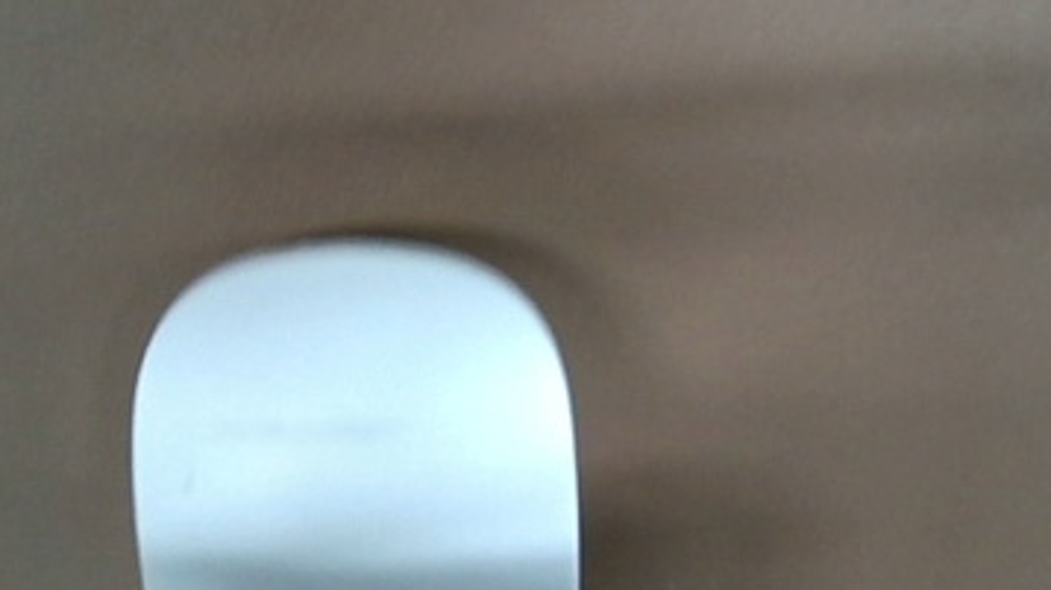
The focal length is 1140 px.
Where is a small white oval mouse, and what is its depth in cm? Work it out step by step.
Location: (359, 556)
Edge pixels: (139, 560), (579, 560)
Apparent size = 579 - 139 = 440 px
True size ≈ 5.9 cm
Depth = focal length * true size / apparent size = 1140 * 5.9 / 440 = 15.3 cm
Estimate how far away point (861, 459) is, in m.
0.166
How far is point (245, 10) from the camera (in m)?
0.141
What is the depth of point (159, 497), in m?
0.150
